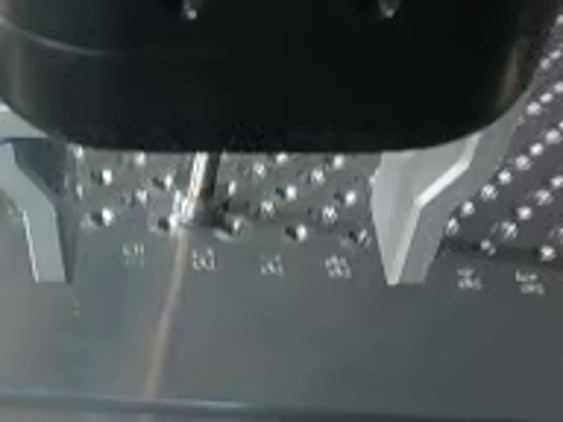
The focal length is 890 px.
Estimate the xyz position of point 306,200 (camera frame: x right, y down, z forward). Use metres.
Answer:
(0.008, -0.003, 0.288)

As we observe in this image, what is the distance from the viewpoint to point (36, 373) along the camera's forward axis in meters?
0.207

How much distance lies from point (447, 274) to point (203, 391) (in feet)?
0.306

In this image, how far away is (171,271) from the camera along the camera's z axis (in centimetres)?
24.7

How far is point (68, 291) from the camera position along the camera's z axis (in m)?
0.231

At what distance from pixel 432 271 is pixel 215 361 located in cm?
8.1

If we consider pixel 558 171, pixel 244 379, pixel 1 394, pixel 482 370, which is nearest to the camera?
pixel 1 394

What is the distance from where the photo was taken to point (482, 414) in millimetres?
233

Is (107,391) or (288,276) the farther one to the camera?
(288,276)

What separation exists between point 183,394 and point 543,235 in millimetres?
144

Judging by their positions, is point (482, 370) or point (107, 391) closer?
point (107, 391)

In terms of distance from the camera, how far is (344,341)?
24.1 cm

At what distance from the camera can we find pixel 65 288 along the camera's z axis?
9.11 inches

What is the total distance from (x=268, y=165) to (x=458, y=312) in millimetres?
79

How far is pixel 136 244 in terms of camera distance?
0.827 feet

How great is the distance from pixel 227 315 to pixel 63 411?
0.055m

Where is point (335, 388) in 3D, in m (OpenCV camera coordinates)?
(0.013, 0.045, 0.227)

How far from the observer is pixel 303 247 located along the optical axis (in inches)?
10.59

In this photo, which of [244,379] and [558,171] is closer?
[244,379]

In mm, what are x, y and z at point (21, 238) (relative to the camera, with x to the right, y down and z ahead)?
(-73, 8, 243)

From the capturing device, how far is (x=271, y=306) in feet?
0.806

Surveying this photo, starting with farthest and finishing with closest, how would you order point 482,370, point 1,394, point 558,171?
point 558,171 → point 482,370 → point 1,394

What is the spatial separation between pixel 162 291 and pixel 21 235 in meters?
0.044
